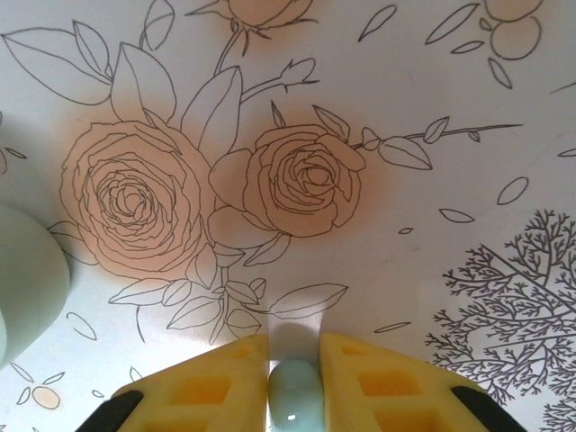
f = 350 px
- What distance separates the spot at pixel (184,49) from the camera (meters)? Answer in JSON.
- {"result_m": 0.073}
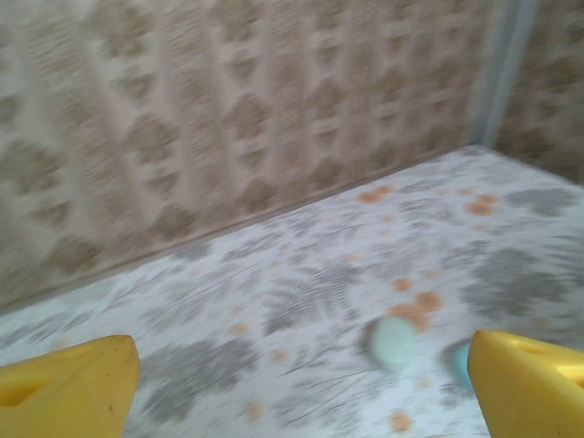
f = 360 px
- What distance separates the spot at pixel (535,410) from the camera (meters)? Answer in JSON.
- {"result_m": 0.065}
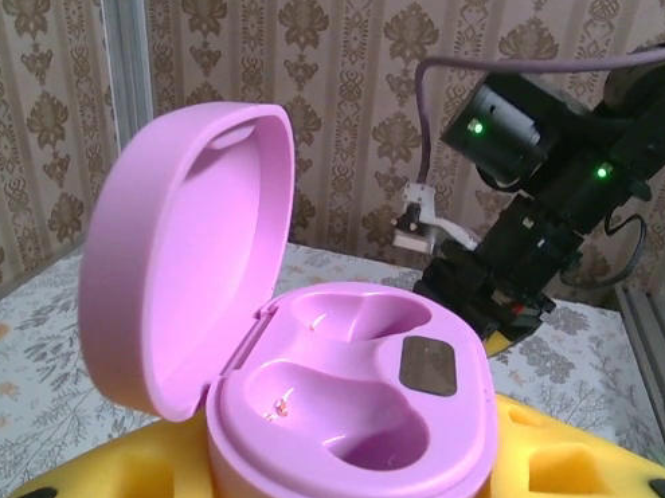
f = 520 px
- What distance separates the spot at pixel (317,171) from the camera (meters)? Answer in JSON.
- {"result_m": 0.758}
